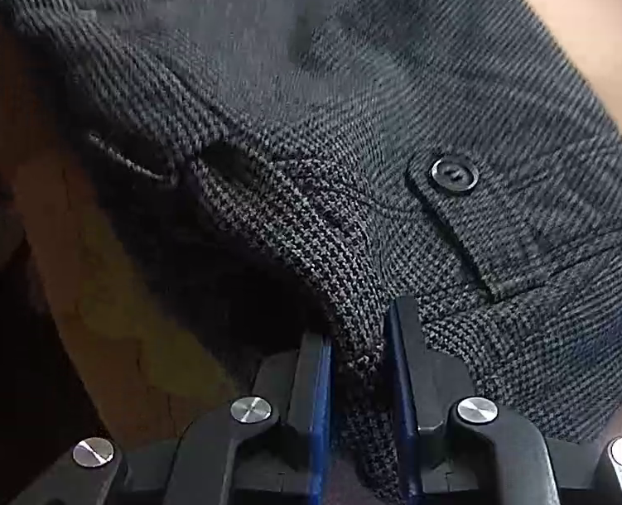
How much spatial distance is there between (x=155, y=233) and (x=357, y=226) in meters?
0.055

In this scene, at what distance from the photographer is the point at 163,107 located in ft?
0.371

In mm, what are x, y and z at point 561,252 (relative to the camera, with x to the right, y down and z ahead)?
(75, 2, 140)

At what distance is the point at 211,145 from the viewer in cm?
11.0

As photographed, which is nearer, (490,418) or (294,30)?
(490,418)

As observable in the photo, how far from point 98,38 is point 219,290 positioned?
2.88 inches

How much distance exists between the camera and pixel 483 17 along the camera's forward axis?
18.5cm

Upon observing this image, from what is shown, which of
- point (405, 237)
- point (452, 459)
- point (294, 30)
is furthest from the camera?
point (294, 30)

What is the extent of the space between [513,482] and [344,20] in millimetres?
158

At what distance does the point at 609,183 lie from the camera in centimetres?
15.9

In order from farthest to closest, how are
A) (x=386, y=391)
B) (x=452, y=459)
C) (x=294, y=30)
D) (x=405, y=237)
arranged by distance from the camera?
(x=294, y=30)
(x=405, y=237)
(x=386, y=391)
(x=452, y=459)

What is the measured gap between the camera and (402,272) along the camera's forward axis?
125mm

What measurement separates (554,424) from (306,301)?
0.278ft

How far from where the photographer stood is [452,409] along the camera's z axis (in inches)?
3.03

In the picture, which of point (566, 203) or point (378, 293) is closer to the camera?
point (378, 293)

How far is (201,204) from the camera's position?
0.356ft

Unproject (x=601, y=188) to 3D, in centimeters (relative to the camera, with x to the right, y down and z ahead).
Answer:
(10.2, -2.0, 15.7)

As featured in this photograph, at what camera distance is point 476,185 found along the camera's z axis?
5.70 inches

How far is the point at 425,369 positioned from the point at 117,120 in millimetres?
88

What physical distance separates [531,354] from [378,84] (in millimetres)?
97

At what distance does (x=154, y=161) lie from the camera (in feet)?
0.369

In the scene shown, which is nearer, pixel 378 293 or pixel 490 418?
pixel 490 418

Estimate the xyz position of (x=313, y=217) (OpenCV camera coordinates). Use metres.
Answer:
(0.001, -0.007, 0.108)
